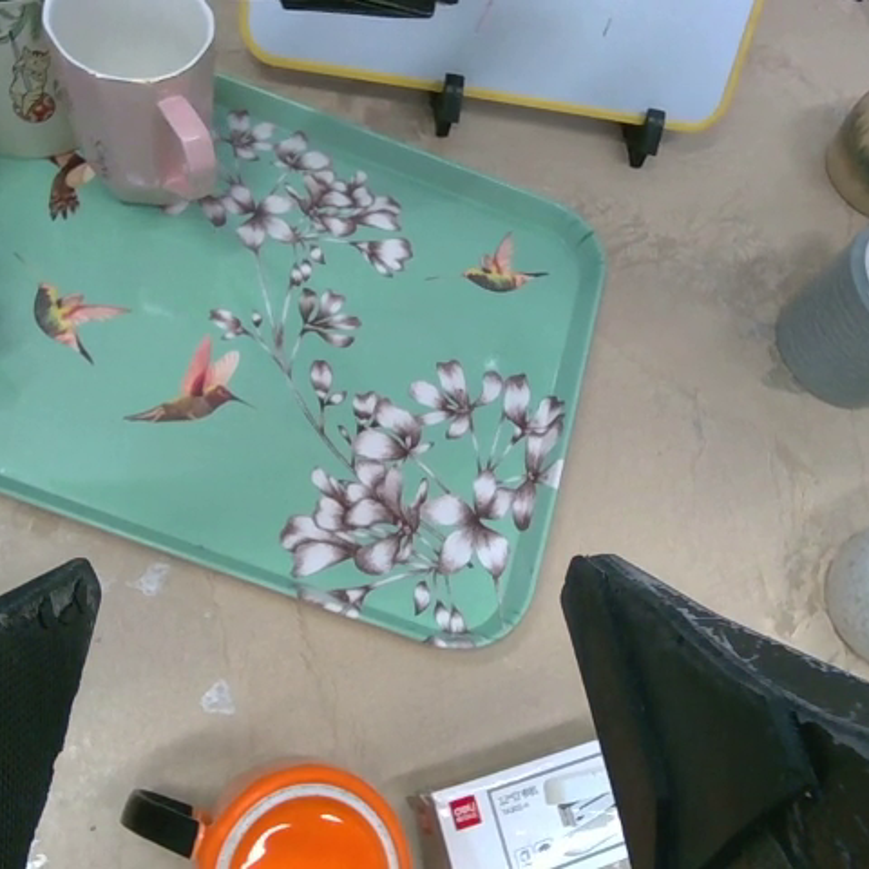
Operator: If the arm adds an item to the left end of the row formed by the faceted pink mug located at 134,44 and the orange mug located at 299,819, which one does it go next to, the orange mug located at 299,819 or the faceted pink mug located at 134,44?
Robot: the faceted pink mug
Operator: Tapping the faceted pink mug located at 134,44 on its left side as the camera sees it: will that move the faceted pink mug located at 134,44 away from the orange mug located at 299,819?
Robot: no
